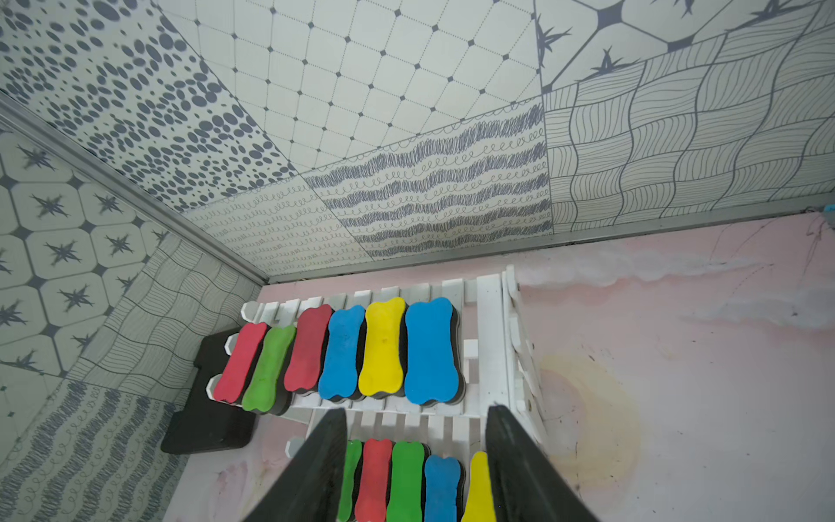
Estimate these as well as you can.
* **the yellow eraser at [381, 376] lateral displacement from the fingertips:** Left 2.5 cm.
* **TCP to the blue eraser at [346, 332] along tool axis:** 13.3 cm.
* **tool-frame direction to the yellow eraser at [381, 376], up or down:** Down.
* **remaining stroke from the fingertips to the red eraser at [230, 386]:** 12.6 cm.
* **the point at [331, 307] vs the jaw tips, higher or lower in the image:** Higher.
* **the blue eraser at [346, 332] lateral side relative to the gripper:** Left.
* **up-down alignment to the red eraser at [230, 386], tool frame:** Down 13.3 cm.
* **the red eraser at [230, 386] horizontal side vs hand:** Left.
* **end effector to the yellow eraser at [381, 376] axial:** 9.2 cm.
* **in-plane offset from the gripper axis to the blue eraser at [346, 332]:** Left 5.9 cm, then down 7.9 cm.
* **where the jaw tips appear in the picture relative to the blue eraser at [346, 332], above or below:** Below.
